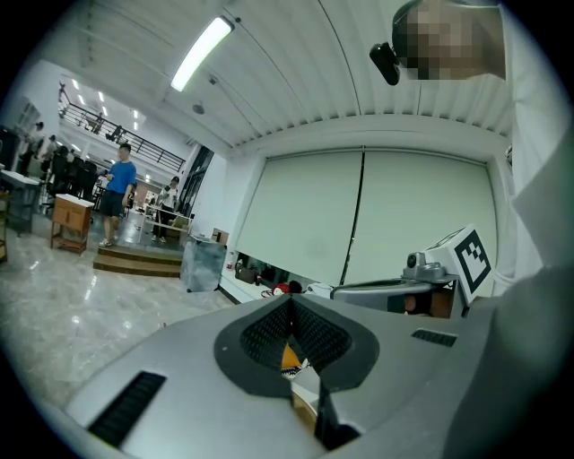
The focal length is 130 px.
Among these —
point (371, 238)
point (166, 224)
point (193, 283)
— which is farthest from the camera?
point (166, 224)

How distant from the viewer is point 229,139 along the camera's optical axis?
2479mm

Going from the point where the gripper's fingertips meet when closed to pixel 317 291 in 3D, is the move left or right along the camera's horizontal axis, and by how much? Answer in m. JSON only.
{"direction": "right", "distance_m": 0.274}

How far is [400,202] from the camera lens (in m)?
1.194

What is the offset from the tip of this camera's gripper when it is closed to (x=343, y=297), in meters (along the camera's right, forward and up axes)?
(0.047, 0.010, -0.016)

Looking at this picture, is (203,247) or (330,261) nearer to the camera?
(330,261)

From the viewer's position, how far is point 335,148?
171.6cm

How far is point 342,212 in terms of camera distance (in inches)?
59.82

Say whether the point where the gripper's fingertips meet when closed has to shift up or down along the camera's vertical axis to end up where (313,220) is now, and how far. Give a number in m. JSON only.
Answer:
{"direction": "up", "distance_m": 0.136}

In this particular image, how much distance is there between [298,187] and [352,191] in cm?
76.1

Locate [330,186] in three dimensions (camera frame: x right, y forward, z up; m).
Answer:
(0.543, 1.660, 0.525)

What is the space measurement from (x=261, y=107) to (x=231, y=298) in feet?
9.387

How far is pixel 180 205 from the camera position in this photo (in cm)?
482.1

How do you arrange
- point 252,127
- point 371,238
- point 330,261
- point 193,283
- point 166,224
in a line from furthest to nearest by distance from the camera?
point 166,224
point 252,127
point 193,283
point 330,261
point 371,238

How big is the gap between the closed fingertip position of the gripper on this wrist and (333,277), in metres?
1.487

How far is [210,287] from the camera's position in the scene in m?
1.855

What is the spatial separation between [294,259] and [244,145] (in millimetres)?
2471

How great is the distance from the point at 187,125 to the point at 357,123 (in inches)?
115.76

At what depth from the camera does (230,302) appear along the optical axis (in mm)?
1757

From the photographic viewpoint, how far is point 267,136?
2126 millimetres

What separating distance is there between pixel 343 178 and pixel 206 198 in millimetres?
2996

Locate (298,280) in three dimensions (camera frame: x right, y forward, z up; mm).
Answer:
(143, 1874, -761)

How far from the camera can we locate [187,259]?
1729 millimetres

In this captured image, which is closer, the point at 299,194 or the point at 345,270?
the point at 345,270

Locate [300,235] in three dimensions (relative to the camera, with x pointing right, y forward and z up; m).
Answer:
(0.161, 1.715, -0.099)

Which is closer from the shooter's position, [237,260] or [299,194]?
[299,194]

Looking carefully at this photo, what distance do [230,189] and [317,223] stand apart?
181.9 centimetres
